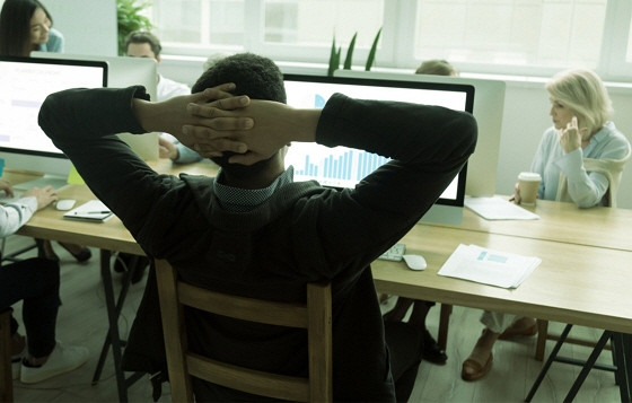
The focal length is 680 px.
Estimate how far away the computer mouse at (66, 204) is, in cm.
224.8
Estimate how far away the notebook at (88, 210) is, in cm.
215.4
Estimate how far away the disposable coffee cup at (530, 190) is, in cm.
244.1
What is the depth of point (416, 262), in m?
1.805
